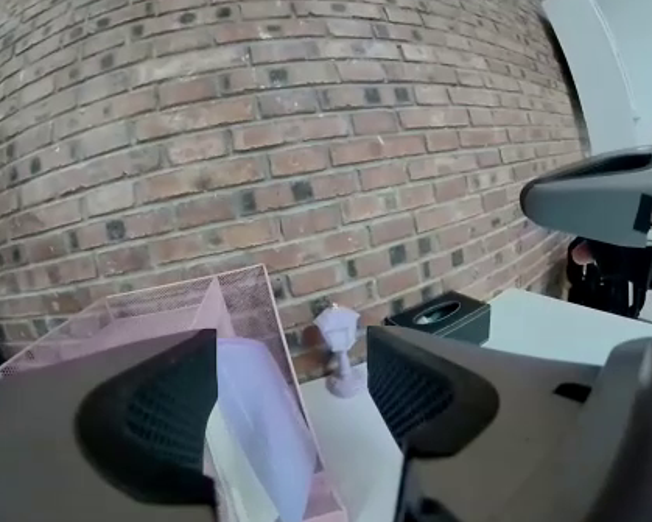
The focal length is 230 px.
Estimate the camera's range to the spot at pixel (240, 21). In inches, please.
12.0 inches
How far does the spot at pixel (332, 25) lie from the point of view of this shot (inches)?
14.2 inches
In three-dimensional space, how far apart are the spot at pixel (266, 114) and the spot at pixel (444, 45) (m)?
0.554 metres
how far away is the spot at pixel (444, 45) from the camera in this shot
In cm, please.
45.3 centimetres
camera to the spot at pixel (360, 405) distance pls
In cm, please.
43.8 centimetres
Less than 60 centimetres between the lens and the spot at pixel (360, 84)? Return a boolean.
true
